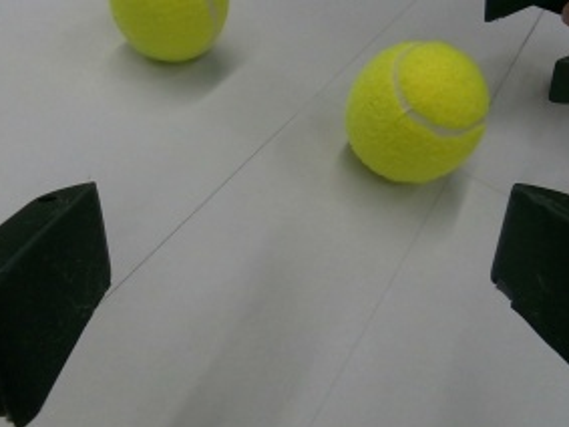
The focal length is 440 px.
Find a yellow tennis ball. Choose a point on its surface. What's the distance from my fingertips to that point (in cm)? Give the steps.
Where the fingertips would meet: pixel (292, 223), depth ≈ 10.8 cm
Yellow tennis ball: pixel (171, 29), depth ≈ 22.7 cm
Ahead = object depth − fingertip depth = 22.7 − 10.8 = 11.9 cm
Right of the fingertips ≈ -5.8 cm
Down from the fingertips ≈ -10.6 cm
Total distance = √(ahead² + right² + down²) = √(11.9² + (-5.8)² + (-10.6)²) = 17.0 cm
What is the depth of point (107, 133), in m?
0.22
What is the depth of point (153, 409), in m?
0.15
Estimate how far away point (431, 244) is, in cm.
21.4
